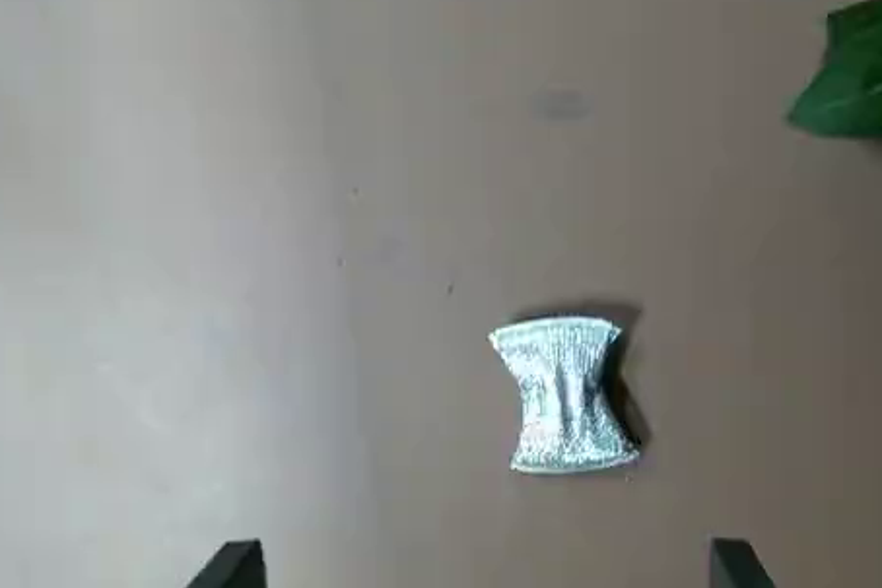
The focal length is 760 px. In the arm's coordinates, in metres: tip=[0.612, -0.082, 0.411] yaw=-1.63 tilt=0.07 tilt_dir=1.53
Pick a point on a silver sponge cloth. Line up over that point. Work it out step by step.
Silver sponge cloth: at (556, 354)
Where the gripper would land: (566, 294)
Error right in the picture ~ -0.007 m
Error up in the picture ~ -0.040 m
Picture right, in the arm's axes = (cos(yaw), sin(yaw)) = (cos(-1.63), sin(-1.63)) = (-0.059, -0.998)
Picture up, in the arm's axes = (-sin(yaw), cos(yaw)) = (0.998, -0.059)
Move = error right * picture right + error up * picture up = -0.007 * (-0.059, -0.998) + (-0.040) * (0.998, -0.059) = (-0.040, 0.009) m
New position = tip + move = (0.612, -0.082) + (-0.040, 0.009) = (0.572, -0.073) m
Length of the move = sqrt((-0.040)**2 + 0.009**2) = 0.041 m
Lined up already (within 0.02 m)? 0.041 >= 0.02, so no
